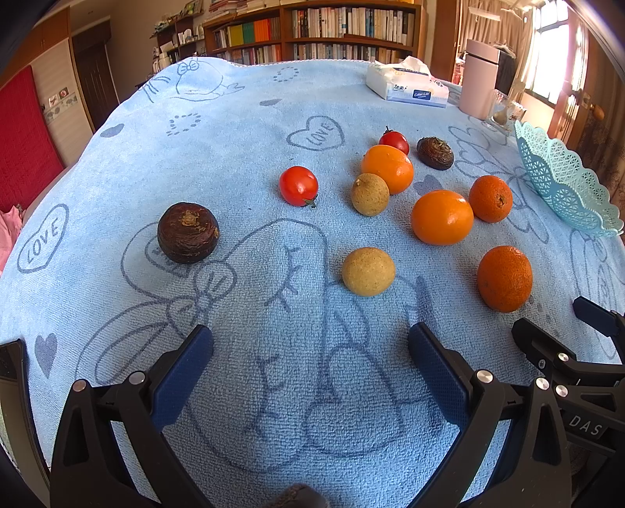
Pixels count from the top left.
1. Poking the rough orange at <504, 270> so it moves away from the image's vertical centre line: left or right side?
Left.
2. If something is placed just right of the rough orange at <504, 270> in the picture, is it on the side of the rough orange at <504, 270> that faces the dark brown fruit at <187, 233>?
No.
3. If a laser pointer held at the dark brown fruit at <187, 233> put its dot on the red tomato at <298, 184>, in which direction across the image was it shining, left or right?
Right.
4. A list sorted from nearest to farthest from the camera puts the rough orange at <504, 270> before the red tomato at <298, 184>. Is that order correct or wrong?
Correct.
